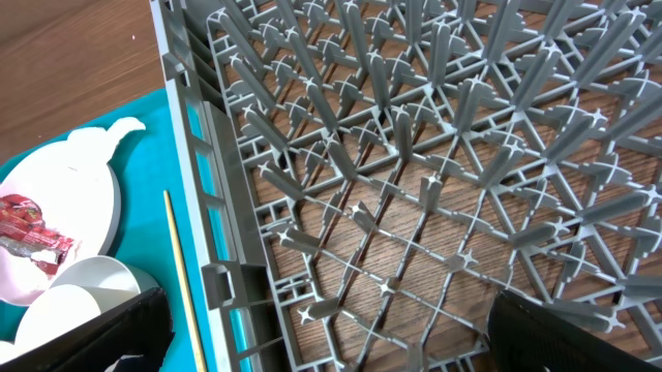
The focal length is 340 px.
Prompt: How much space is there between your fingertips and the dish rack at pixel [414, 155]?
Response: 0.224 m.

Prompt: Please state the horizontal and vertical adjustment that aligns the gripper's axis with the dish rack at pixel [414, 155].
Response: Right: 0.074 m; down: 0.029 m.

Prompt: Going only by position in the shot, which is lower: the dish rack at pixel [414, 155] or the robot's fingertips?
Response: The robot's fingertips.

